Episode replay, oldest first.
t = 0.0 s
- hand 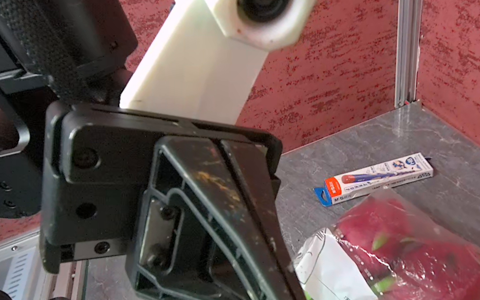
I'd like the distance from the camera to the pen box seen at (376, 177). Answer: 53.5cm
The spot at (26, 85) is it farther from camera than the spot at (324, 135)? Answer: no
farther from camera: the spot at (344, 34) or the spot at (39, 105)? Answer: the spot at (344, 34)
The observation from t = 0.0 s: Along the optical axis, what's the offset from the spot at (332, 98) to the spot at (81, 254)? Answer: -57.6cm
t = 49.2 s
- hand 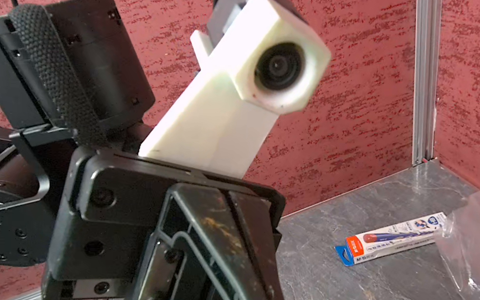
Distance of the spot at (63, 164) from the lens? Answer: 22.3cm
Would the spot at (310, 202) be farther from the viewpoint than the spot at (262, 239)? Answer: yes
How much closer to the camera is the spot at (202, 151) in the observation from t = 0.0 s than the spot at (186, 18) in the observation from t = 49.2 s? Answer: 43.6cm
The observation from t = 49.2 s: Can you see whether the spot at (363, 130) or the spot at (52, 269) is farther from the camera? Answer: the spot at (363, 130)
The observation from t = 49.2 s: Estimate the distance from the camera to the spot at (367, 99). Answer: 67.1cm
